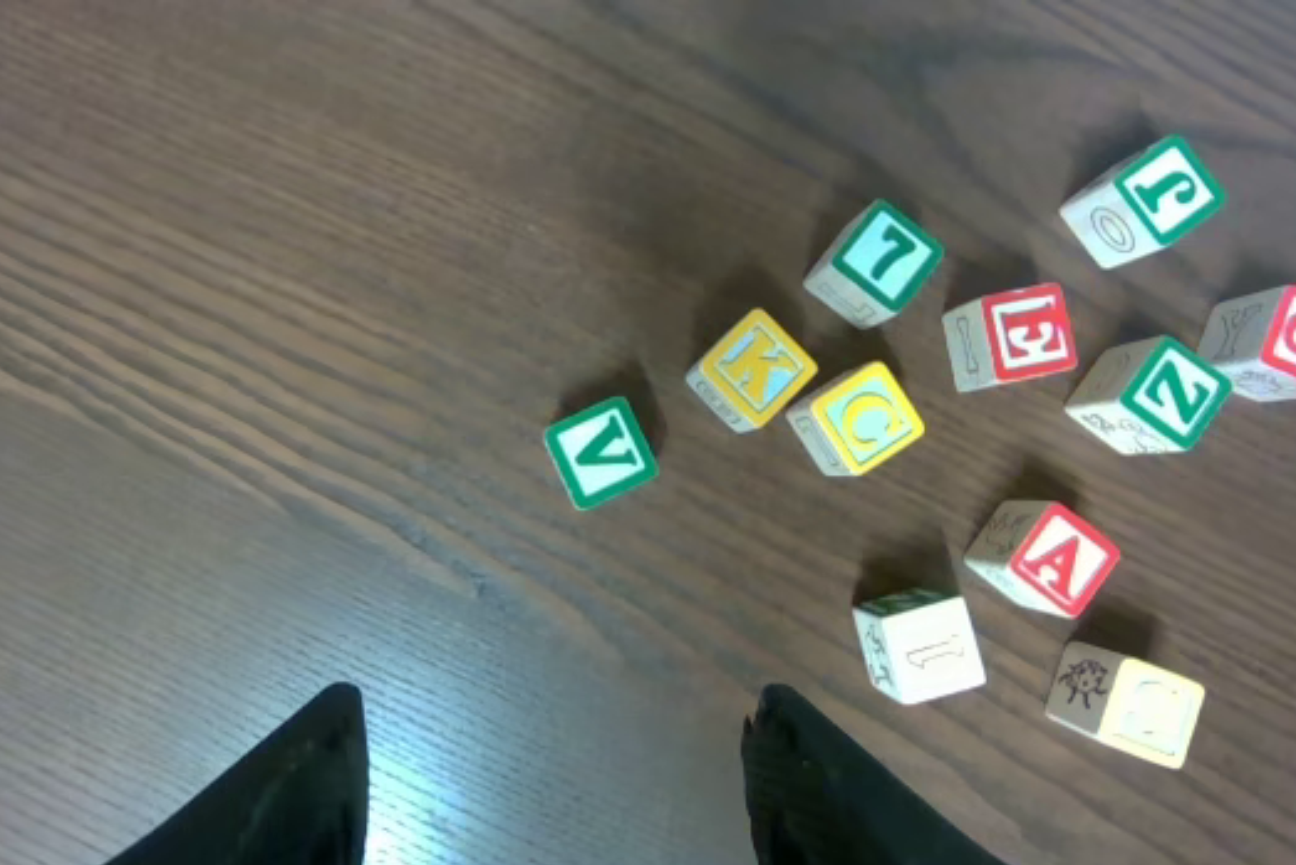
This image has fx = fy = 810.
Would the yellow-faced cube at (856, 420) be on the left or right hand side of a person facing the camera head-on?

Left

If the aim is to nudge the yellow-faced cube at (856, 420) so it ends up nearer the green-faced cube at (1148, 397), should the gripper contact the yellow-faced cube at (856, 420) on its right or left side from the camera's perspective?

Left

